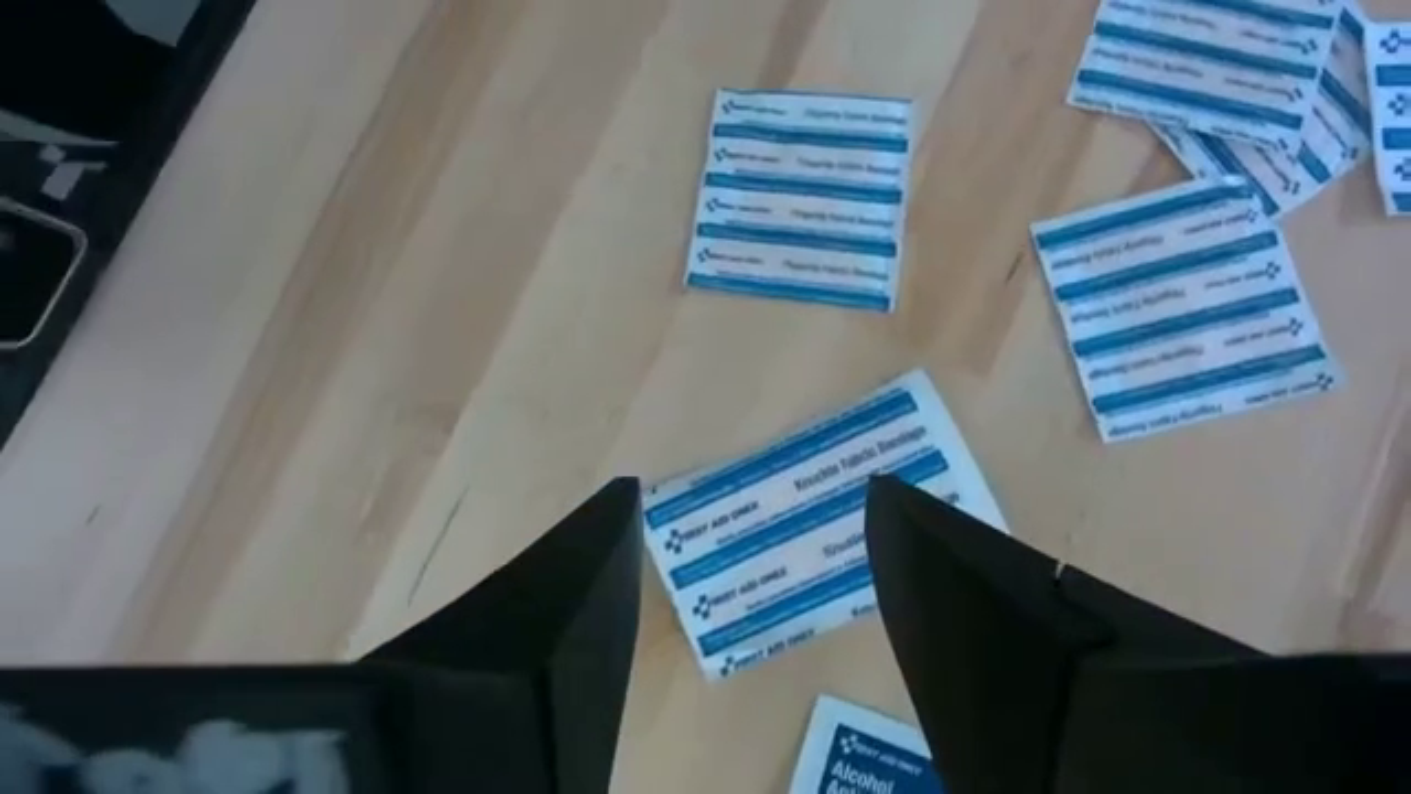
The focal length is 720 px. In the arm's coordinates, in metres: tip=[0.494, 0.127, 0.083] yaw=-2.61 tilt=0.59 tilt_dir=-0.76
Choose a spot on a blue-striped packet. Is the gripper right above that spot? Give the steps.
Blue-striped packet: at (757, 548)
Where the gripper would land: (797, 525)
Gap right in the image ≈ -0.012 m
Gap up in the image ≈ -0.006 m
Image right, in the arm's axes = (cos(yaw), sin(yaw)) = (cos(-2.61), sin(-2.61)) = (-0.862, -0.507)
Image up, in the arm's axes = (-sin(yaw), cos(yaw)) = (0.507, -0.862)
Move = gap right × image right + gap up × image up = -0.012 × (-0.862, -0.507) + (-0.006) × (0.507, -0.862) = (0.007, 0.011) m
New position = tip + move = (0.494, 0.127) + (0.007, 0.011) = (0.501, 0.138) m
Distance to move = √(0.007² + 0.011²) = 0.013 m
Lined up (within 0.02 m)? 0.013 < 0.02, so yes
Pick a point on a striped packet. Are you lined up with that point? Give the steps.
Striped packet: at (1198, 349)
Where the gripper would land: (797, 525)
Gap right in the image ≈ 0.107 m
Gap up in the image ≈ 0.046 m
Image right, in the arm's axes = (cos(yaw), sin(yaw)) = (cos(-2.61), sin(-2.61)) = (-0.862, -0.507)
Image up, in the arm's axes = (-sin(yaw), cos(yaw)) = (0.507, -0.862)
Move = gap right × image right + gap up × image up = 0.107 × (-0.862, -0.507) + 0.046 × (0.507, -0.862) = (-0.069, -0.094) m
New position = tip + move = (0.494, 0.127) + (-0.069, -0.094) = (0.425, 0.033) m
Distance to move = √((-0.069)² + (-0.094)²) = 0.117 m
Lined up (within 0.02 m)? 0.117 ≥ 0.02, so no
